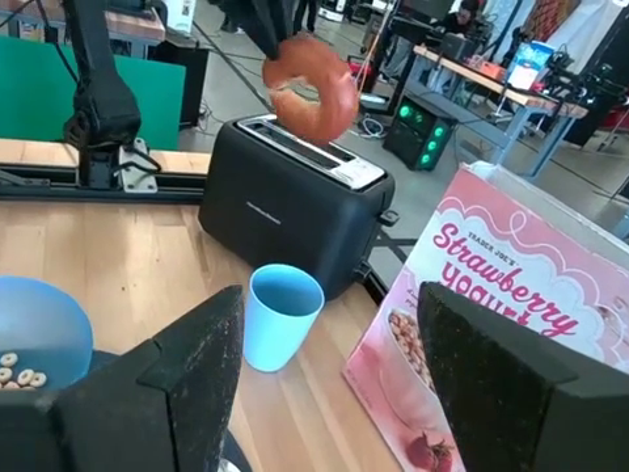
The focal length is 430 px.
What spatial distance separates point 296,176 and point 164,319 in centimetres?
23.0

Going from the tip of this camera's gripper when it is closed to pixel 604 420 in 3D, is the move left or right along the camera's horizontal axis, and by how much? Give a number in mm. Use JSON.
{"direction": "right", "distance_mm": 31}

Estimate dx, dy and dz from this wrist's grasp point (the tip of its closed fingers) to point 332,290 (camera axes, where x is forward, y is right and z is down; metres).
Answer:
(0.453, 0.019, 0.054)

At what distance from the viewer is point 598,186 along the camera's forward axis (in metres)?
4.42

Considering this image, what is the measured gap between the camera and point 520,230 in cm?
32.5

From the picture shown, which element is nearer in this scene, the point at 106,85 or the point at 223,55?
the point at 106,85

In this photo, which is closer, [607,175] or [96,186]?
[96,186]

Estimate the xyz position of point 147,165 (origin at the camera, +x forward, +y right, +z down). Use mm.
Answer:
(683, -277, -116)

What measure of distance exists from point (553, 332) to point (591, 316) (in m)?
0.03

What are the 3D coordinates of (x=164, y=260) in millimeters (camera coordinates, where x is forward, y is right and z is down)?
(564, -204, 33)

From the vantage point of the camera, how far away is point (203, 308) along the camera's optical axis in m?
0.09

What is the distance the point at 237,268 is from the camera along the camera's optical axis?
0.60 metres

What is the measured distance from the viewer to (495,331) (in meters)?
0.08

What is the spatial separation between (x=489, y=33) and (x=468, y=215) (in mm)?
3780

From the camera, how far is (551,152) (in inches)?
133.41

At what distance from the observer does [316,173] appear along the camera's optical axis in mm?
509

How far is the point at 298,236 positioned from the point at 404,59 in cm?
408.5

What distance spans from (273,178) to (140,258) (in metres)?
0.21

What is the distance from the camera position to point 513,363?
0.07m

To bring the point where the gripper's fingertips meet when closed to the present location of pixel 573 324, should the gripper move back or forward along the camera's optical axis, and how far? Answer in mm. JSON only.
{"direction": "forward", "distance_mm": 195}

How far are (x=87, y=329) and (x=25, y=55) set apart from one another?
1.54 meters

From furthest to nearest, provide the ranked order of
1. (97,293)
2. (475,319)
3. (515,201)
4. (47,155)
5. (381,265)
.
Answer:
(381,265)
(47,155)
(97,293)
(515,201)
(475,319)

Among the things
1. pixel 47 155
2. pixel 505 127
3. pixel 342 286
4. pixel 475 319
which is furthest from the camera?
pixel 505 127

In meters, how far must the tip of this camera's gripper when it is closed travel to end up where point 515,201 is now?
0.27

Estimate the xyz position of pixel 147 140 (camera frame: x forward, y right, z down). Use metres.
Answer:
(1.771, -0.718, -0.408)

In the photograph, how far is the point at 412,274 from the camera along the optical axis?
1.359ft

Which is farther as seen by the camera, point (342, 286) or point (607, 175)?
point (607, 175)
